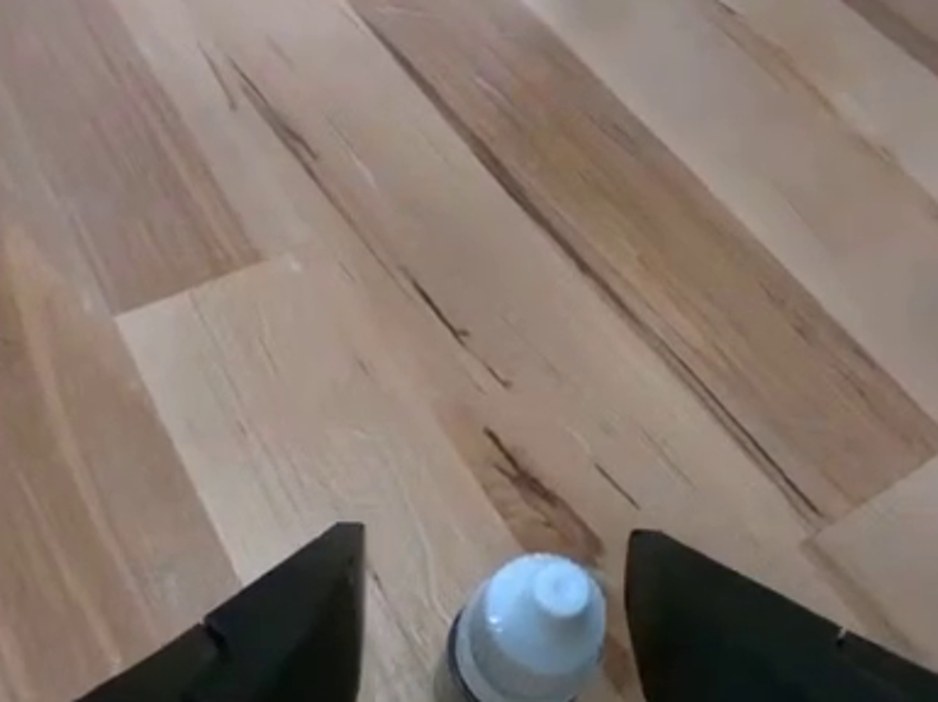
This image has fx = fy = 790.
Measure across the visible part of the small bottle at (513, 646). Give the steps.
Real span ≈ 1.7 cm
Endpoints: (461, 610), (579, 691)
Span in pixels = √((579 - 461)² + (691 - 610)²) = 143 px
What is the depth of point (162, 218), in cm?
16.5
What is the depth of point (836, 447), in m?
0.151
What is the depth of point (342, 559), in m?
0.092
